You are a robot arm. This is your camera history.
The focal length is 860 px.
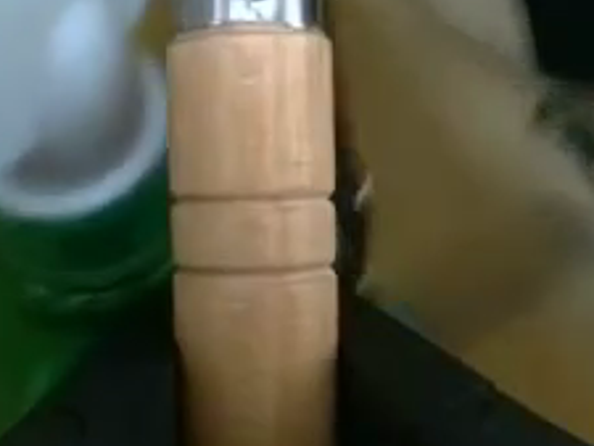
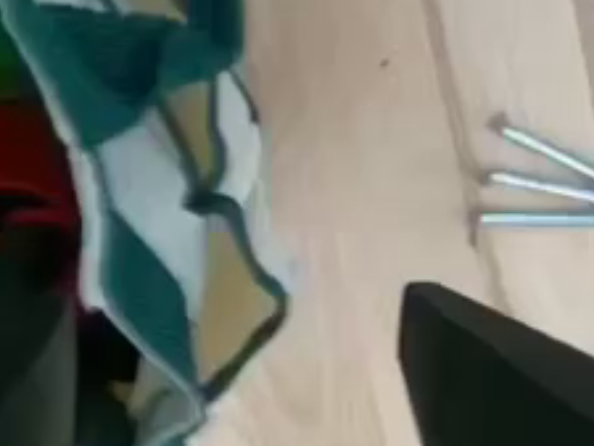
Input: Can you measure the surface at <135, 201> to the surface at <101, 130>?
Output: 1.6 centimetres.
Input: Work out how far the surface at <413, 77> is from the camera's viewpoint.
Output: 29.3 centimetres.
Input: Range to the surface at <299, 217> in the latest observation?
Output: 30.1 centimetres.
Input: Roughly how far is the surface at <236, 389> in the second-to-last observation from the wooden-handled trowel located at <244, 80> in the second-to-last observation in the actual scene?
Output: 3.0 centimetres.
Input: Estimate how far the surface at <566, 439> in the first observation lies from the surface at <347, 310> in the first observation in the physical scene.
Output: 3.1 centimetres.
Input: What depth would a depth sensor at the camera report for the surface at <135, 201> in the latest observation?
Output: 14.4 centimetres.
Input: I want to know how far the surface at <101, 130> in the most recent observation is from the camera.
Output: 13.4 centimetres.
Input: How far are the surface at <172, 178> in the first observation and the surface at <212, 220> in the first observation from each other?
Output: 0.7 centimetres.
